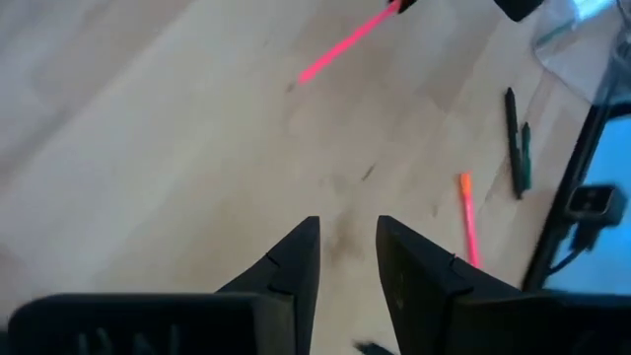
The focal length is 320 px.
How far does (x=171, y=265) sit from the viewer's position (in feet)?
0.885

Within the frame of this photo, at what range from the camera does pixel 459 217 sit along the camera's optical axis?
36.5 cm

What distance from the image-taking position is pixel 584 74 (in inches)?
18.46

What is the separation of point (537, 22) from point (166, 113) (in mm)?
514

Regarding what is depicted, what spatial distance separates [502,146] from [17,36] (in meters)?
0.506

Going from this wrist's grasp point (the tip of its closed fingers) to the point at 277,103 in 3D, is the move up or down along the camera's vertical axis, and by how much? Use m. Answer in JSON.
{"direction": "up", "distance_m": 0.097}

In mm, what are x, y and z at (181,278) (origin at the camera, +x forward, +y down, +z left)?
(271, 83, 116)

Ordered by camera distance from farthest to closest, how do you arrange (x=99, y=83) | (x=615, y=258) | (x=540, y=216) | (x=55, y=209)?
1. (x=615, y=258)
2. (x=540, y=216)
3. (x=99, y=83)
4. (x=55, y=209)

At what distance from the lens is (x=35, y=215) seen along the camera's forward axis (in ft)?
0.810

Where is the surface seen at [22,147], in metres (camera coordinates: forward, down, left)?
(0.251, -0.026, 0.235)

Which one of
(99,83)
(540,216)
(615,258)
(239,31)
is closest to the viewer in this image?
(99,83)

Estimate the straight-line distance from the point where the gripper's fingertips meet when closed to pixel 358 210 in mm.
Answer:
222

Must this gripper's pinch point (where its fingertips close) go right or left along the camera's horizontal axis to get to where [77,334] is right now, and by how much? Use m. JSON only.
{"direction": "left", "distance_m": 0.037}

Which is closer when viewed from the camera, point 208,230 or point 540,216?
point 208,230

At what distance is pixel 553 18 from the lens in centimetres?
46.9

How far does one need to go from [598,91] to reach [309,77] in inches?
17.74

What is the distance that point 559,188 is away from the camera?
42.0 cm

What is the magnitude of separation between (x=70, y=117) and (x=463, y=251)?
1.333ft

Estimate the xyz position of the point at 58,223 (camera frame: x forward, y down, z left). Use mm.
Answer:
(250, 34, 206)

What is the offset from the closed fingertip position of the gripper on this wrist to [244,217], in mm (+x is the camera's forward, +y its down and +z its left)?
(185, 15, 78)

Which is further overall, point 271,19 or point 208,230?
point 271,19

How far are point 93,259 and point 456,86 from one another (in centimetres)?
41.9

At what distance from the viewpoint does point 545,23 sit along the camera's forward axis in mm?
461

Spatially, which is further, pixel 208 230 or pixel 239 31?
pixel 239 31

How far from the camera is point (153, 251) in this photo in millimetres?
268

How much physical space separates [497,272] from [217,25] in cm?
40.8

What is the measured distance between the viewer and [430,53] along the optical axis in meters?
0.388
